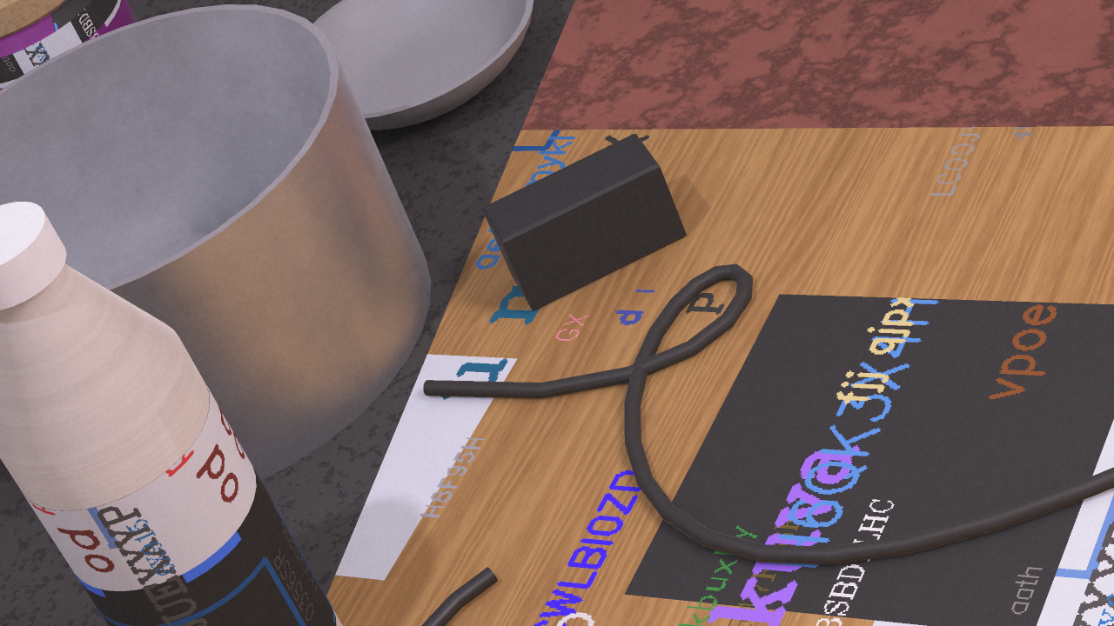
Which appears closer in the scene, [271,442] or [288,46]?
[271,442]

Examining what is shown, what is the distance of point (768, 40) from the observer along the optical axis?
2382 mm

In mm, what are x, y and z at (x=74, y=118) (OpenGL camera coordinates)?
(-182, 73, -940)

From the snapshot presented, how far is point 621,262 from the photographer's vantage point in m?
0.872

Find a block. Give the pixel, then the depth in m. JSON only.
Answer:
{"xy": [585, 221], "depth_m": 0.858}

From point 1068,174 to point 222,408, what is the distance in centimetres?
29.2

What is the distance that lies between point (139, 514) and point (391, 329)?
193 mm

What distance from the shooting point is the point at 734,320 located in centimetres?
82.6

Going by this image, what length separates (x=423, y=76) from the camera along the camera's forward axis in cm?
101.0

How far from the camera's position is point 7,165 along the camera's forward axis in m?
0.930

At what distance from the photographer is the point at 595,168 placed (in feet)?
2.843

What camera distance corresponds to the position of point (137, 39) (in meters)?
0.929

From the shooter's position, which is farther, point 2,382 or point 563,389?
point 563,389

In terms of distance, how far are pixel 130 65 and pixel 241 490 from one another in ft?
0.902

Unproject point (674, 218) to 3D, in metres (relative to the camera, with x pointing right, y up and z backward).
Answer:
(0.041, 0.033, -0.869)

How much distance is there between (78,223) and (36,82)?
60mm

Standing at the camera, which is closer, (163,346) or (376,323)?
(163,346)

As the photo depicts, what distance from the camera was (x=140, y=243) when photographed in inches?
38.34
